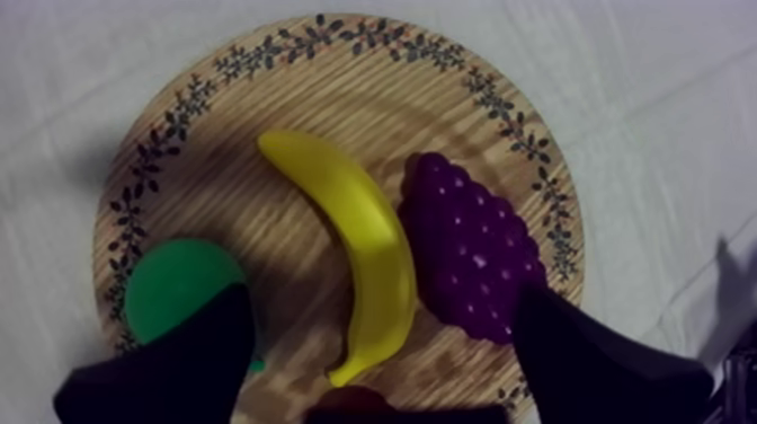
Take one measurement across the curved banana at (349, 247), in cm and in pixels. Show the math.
Real size ≈ 13.9 cm
Edges: (316, 136), (383, 359)
Size in pixels = √((383 - 316)² + (359 - 136)²) = 233 px
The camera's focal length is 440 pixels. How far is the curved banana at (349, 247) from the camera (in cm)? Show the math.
Distance from the camera = focal length × real size / size in pixels = 440 × 13.9 / 233 = 26.2 cm
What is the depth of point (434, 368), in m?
0.278
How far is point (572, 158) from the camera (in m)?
0.300
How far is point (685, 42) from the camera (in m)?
0.333
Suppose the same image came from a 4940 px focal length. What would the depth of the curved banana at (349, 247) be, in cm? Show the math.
Distance from the camera = focal length × real size / size in pixels = 4940 × 13.9 / 233 = 294.7 cm
